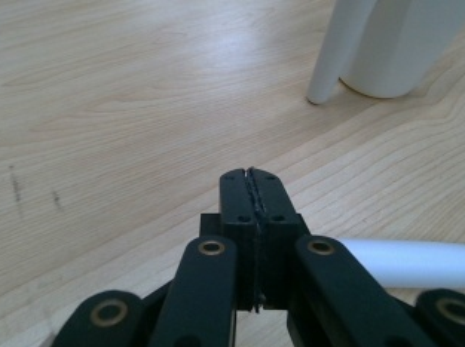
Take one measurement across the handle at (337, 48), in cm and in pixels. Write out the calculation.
Real span ≈ 2.0 cm
Opposite edges: (323, 42), (351, 54)
Apparent span = √((351 − 323)² + (54 − 42)²) = 30 px
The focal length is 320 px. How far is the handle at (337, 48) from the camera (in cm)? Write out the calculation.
Distance from the camera = focal length × real span ÷ apparent span = 320 × 2.0 ÷ 30 = 21.3 cm
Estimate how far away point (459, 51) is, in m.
0.297
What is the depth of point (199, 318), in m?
0.054
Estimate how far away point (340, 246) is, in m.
0.072
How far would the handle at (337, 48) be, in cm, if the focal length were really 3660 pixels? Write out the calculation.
Distance from the camera = focal length × real span ÷ apparent span = 3660 × 2.0 ÷ 30 = 244.0 cm
